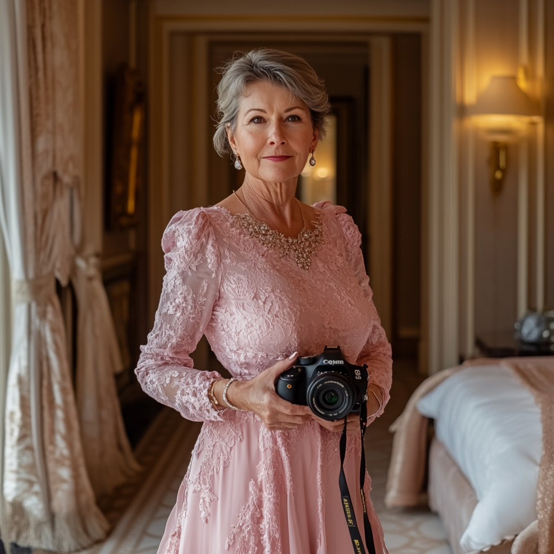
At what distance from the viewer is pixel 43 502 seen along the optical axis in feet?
9.00

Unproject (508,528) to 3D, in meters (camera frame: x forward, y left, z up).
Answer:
(2.11, -0.70, -0.76)

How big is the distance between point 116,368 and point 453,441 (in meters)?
1.65

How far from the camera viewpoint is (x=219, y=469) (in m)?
1.26

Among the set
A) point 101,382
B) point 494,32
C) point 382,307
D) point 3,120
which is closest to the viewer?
point 3,120

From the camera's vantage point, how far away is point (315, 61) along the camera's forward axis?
838 centimetres

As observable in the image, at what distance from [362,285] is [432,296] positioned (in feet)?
11.0

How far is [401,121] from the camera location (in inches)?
241

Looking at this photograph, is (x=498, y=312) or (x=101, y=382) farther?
(x=498, y=312)

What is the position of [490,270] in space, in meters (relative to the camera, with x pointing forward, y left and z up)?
(4.46, -1.35, 0.04)

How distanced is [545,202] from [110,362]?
2.78 metres

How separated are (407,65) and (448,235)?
7.16 ft

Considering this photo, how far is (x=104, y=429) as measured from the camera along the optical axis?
3.41 meters

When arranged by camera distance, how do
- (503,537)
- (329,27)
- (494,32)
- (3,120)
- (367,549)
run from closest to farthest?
(367,549), (503,537), (3,120), (494,32), (329,27)

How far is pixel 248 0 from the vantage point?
202 inches

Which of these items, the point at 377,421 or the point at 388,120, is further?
the point at 388,120

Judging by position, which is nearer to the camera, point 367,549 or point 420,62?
point 367,549

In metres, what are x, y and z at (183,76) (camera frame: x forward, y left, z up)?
(5.64, 0.75, 1.61)

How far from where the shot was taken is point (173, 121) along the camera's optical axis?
5.62 m

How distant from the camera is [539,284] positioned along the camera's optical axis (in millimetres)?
4414

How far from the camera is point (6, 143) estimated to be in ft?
8.71

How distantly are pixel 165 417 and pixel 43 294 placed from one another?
2.07 metres

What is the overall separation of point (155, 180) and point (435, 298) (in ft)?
7.50
